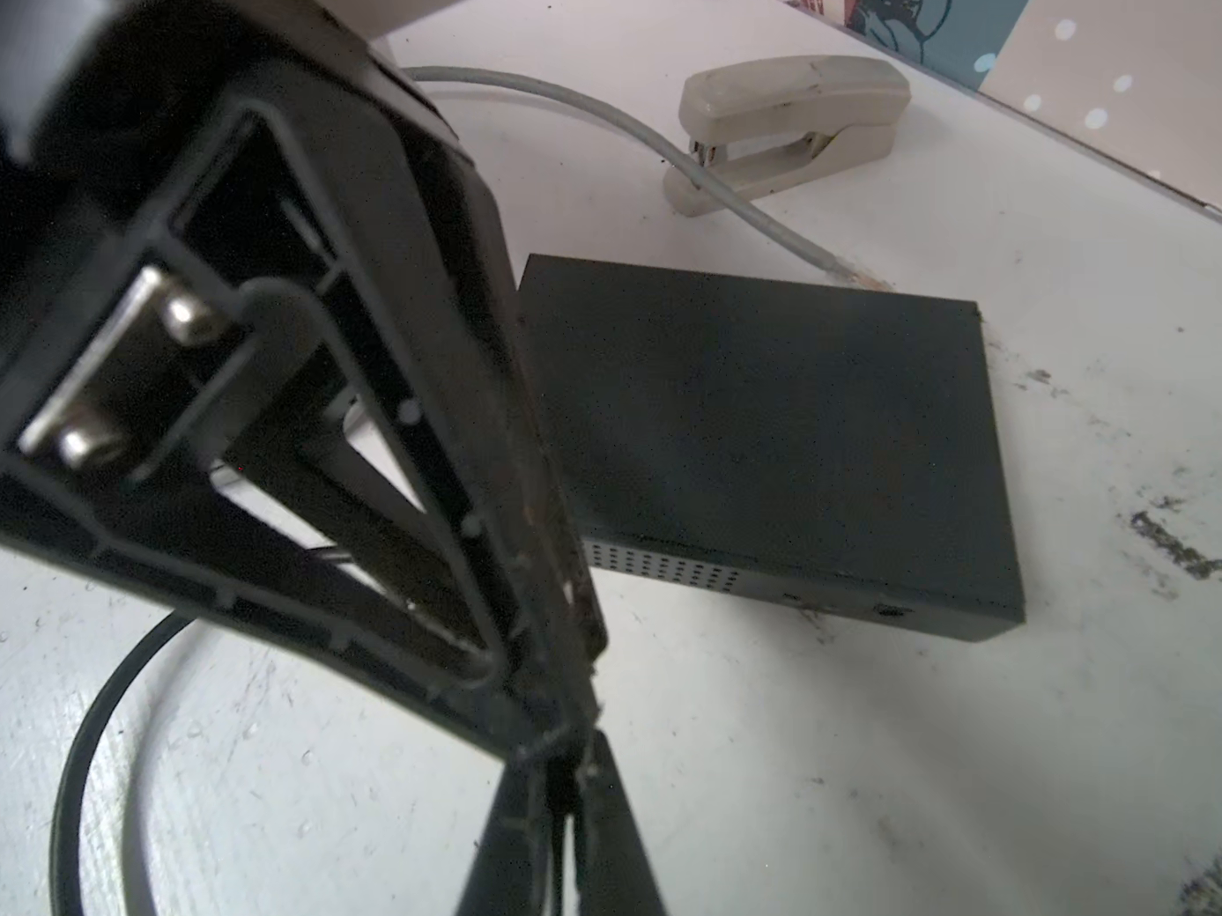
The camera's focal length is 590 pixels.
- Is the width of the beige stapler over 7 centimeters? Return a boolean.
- False
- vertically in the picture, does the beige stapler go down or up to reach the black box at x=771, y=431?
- Down
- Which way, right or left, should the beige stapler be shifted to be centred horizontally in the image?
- Left
